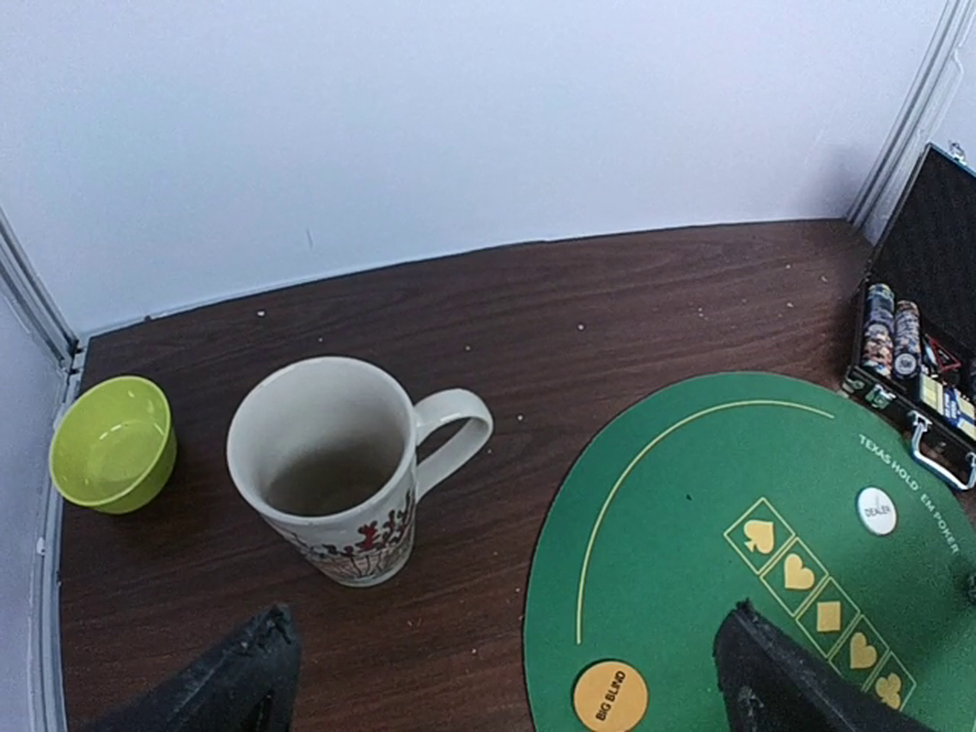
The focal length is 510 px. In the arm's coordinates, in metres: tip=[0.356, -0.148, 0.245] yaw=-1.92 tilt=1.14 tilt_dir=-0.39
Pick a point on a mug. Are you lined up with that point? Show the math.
Mug: at (324, 438)
Where the gripper would land if lowered straight down: (475, 712)
Error right in the picture ≈ -0.095 m
Error up in the picture ≈ 0.138 m
Picture right, in the arm's axes = (cos(yaw), sin(yaw)) = (cos(-1.92), sin(-1.92)) = (-0.342, -0.940)
Picture up, in the arm's axes = (-sin(yaw), cos(yaw)) = (0.940, -0.342)
Move = error right × picture right + error up × picture up = -0.095 × (-0.342, -0.940) + 0.138 × (0.940, -0.342) = (0.162, 0.042) m
Target = tip + move = (0.356, -0.148) + (0.162, 0.042) = (0.518, -0.106) m
Length of the move = √(0.162² + 0.042²) = 0.167 m
Lined up (within 0.02 m)? 0.167 ≥ 0.02, so no
